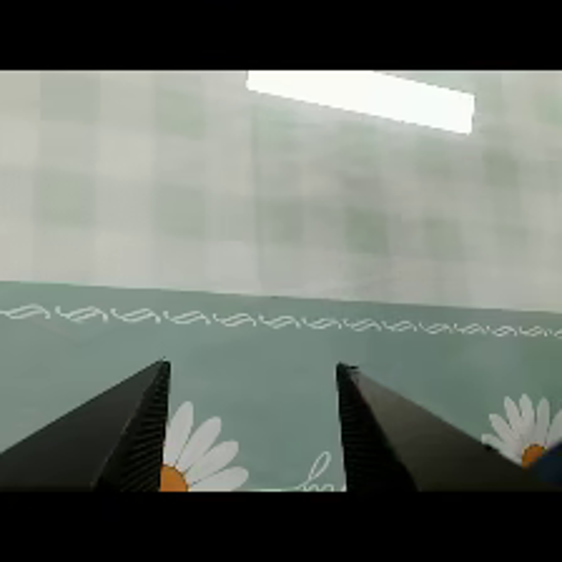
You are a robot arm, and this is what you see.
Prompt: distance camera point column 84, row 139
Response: 41.4 cm

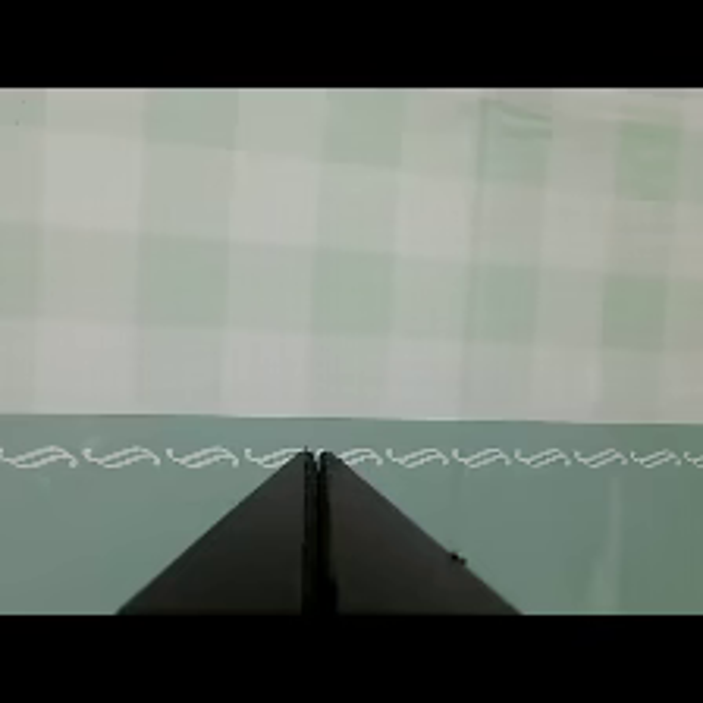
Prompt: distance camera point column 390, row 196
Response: 35.6 cm

